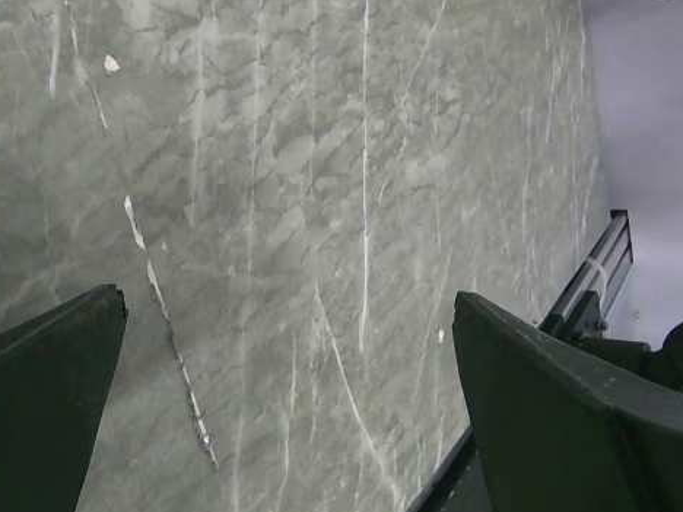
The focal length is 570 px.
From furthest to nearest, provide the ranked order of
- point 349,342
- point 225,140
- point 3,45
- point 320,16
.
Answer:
point 349,342
point 320,16
point 225,140
point 3,45

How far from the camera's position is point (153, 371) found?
7.50 inches

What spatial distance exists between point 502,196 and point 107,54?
31.5cm

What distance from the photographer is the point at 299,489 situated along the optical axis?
0.25m

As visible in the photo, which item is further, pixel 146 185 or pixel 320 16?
pixel 320 16

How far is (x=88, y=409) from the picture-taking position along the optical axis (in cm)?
12.5

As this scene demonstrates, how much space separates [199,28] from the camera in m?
0.20

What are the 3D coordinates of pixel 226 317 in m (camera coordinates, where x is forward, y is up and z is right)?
(0.215, -0.023, -0.043)

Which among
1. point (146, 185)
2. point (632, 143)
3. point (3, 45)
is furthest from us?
point (632, 143)

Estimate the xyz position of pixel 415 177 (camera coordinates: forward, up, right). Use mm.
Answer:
(324, 45, 41)

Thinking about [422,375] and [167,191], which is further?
[422,375]

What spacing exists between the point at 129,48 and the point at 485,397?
0.494 ft

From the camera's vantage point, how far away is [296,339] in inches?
9.74

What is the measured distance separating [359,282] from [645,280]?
60.7 centimetres

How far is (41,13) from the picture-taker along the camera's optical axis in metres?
0.16

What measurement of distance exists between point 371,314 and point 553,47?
360mm

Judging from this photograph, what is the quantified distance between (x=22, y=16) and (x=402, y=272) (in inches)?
8.53

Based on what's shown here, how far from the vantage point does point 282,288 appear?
23.9 centimetres

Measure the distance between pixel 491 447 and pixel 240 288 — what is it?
0.412 feet

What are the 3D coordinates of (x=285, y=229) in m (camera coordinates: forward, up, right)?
(0.240, 0.011, -0.024)

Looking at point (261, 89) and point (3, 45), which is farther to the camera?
point (261, 89)

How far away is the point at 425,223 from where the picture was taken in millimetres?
333

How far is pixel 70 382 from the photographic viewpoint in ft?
0.38
